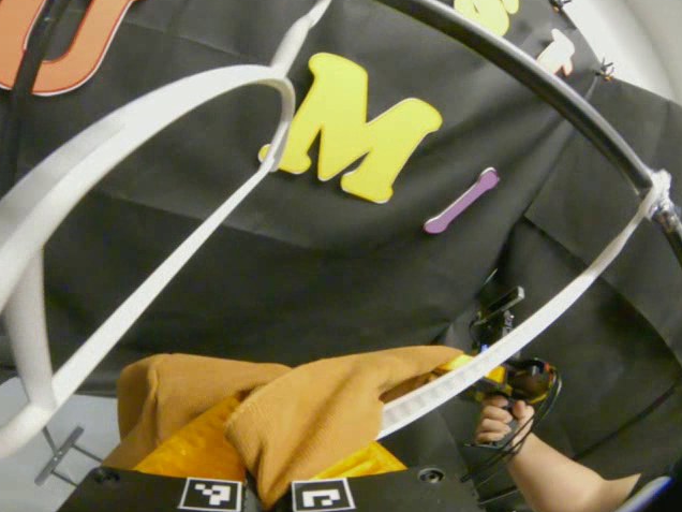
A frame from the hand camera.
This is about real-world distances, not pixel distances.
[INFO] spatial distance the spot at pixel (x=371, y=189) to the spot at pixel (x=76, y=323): 32.0 in.
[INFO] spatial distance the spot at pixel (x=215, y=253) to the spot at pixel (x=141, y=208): 7.6 in.
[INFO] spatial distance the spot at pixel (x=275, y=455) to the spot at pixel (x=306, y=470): 0.4 in.
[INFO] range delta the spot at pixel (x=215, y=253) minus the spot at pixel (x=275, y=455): 23.8 in.
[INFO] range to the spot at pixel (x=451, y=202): 33.4 in.
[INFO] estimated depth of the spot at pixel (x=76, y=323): 25.8 in.
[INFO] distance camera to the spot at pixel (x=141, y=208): 22.1 in.
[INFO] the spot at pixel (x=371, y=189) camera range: 29.6 in.
